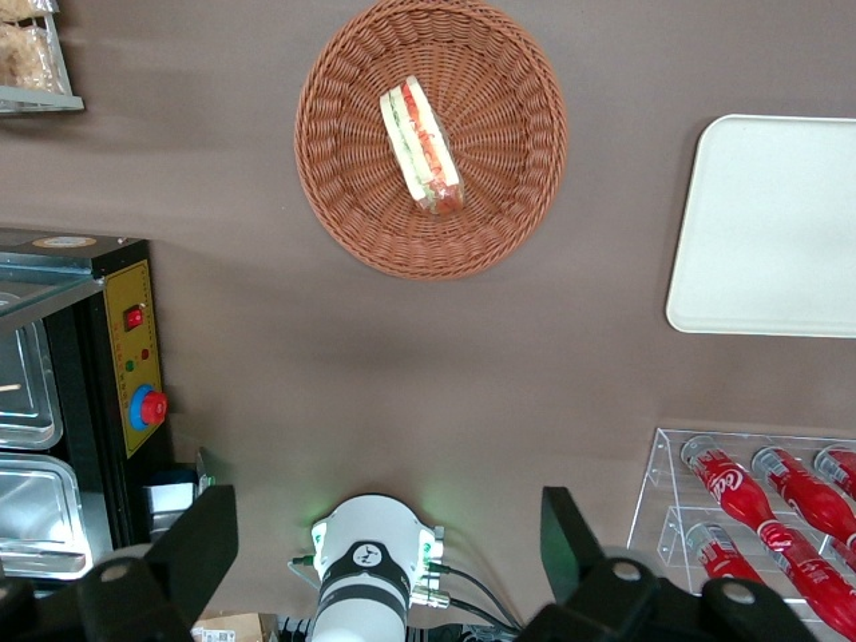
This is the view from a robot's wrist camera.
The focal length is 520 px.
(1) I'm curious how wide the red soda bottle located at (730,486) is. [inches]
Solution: About 2.1 inches, judging by the image.
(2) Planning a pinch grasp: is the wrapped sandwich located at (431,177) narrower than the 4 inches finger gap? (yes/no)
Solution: yes
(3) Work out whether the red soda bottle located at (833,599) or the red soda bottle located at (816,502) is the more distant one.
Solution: The red soda bottle located at (816,502) is further away.
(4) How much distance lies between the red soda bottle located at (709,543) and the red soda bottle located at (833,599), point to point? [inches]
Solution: I'd say 5.7 inches.
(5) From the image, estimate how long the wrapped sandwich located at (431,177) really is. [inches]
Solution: I make the wrapped sandwich located at (431,177) about 5.7 inches.
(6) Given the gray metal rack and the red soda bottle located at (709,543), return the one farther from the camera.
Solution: The red soda bottle is the more distant one.
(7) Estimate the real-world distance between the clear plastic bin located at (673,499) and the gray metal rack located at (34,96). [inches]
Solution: Roughly 37.5 inches in a straight line.
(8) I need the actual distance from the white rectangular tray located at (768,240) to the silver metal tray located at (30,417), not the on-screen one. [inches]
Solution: Straight line: 36.1 inches.
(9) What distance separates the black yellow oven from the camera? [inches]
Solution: Looks like 22.9 inches.
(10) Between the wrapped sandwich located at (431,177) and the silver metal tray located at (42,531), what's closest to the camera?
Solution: The wrapped sandwich sits closer.
